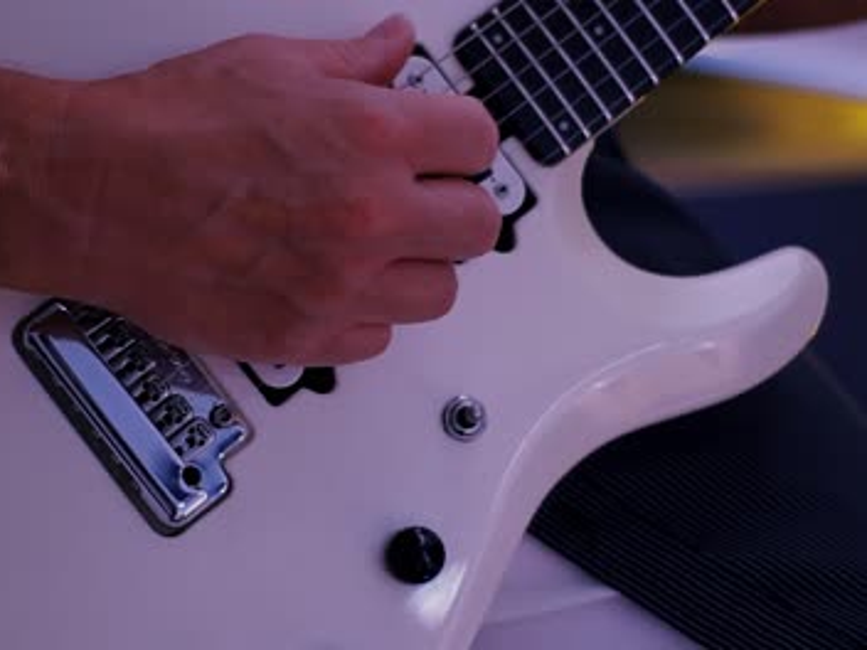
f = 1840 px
If you measured the chrome bridge with a tape, what would you get along its longest side?
Answer:
About 83 mm
